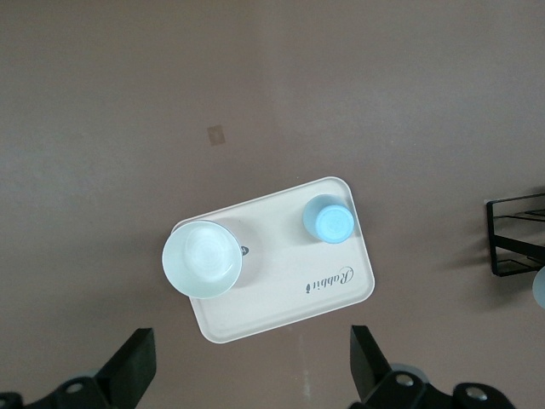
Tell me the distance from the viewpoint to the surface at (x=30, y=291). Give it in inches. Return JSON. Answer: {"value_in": 21.5}
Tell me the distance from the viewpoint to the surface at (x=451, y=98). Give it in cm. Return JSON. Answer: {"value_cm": 53.7}
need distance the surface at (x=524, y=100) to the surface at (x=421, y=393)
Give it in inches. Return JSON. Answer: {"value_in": 24.4}
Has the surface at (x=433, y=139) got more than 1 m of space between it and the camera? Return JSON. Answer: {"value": false}
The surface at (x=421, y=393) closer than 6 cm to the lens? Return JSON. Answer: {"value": false}
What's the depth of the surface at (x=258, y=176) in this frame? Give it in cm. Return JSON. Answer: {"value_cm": 54.0}
